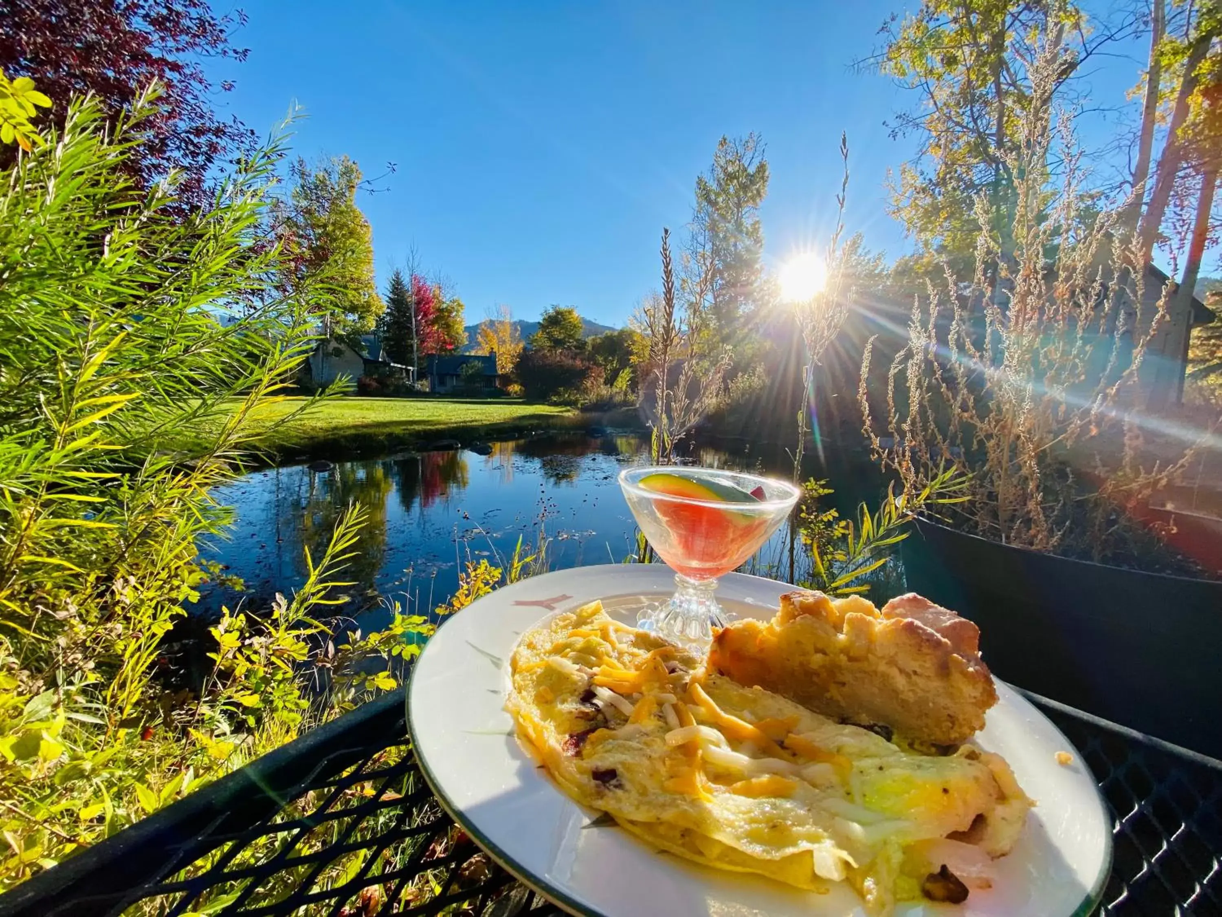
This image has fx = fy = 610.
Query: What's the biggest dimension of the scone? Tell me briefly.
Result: Around 101 mm long.
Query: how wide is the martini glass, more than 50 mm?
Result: Yes
